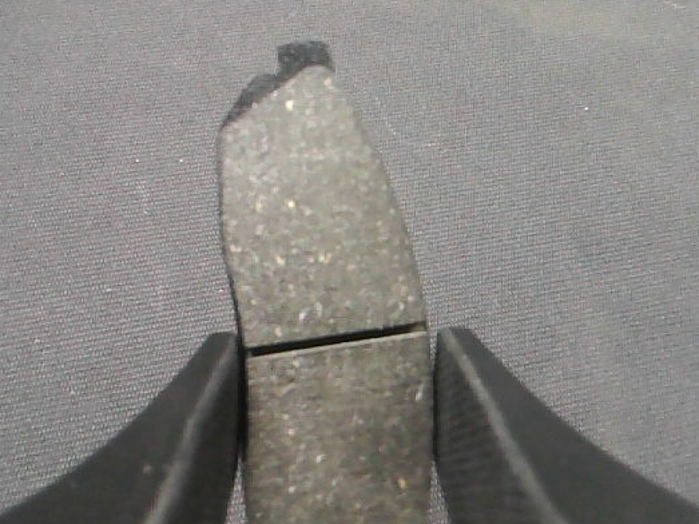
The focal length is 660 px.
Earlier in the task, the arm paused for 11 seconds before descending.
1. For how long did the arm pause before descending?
11 seconds
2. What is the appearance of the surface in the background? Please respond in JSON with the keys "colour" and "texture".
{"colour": "grey", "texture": "woven"}
3. Tell which is farther away: pixel 151,70 or pixel 376,333. Return JSON.
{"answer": "pixel 151,70"}
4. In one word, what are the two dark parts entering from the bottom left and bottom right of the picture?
Fingers
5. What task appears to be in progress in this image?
Grasping a speckled, elongated item
6. Please compare pixel 386,206 and the spot located at 595,119 and say which is nearer to the camera. Return JSON.
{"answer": "pixel 386,206"}
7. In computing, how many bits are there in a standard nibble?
Four bits
